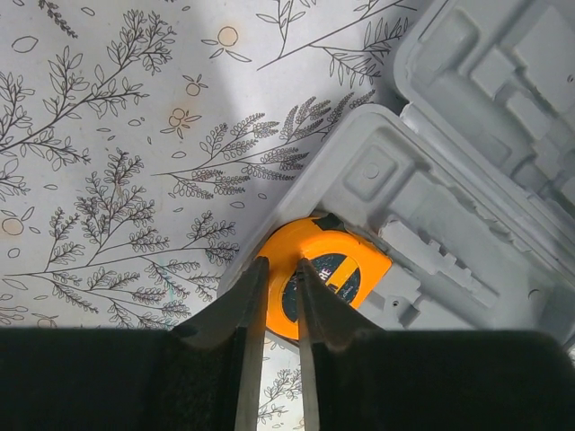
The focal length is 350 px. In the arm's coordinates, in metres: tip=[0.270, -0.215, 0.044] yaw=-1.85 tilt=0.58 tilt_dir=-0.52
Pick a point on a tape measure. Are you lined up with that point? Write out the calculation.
Tape measure: pixel (348, 262)
Spot straight below the gripper: (280, 262)
Gap right in the picture ≈ 0.031 m
Gap up in the picture ≈ -0.005 m
Picture right, in the arm's axes = (cos(yaw), sin(yaw)) = (cos(-1.85), sin(-1.85)) = (-0.276, -0.961)
Picture up, in the arm's axes = (-sin(yaw), cos(yaw)) = (0.961, -0.276)
Move = gap right × picture right + gap up × picture up = 0.031 × (-0.276, -0.961) + (-0.005) × (0.961, -0.276) = (-0.013, -0.028) m
Goal = tip + move = (0.270, -0.215) + (-0.013, -0.028) = (0.257, -0.243) m
Distance to move = √((-0.013)² + (-0.028)²) = 0.031 m
Lined up (within 0.02 m)? 0.031 ≥ 0.02, so no
